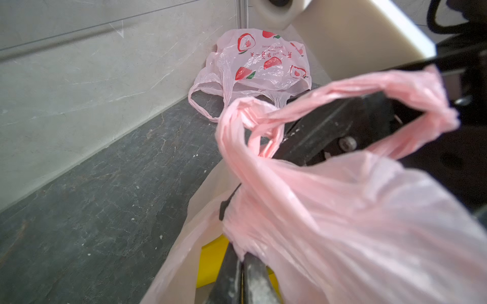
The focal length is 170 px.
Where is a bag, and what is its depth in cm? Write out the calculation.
Location: (256, 64)
Edges: (194, 82), (307, 57)
Size in the image = √((307 - 194)² + (82 - 57)²) = 116 px
Real size ≈ 36.8 cm
Depth = focal length · real size / size in the image = 170 · 36.8 / 116 = 53.9 cm
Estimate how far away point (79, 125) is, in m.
0.407
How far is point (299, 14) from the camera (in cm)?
8.8
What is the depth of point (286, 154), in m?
0.077
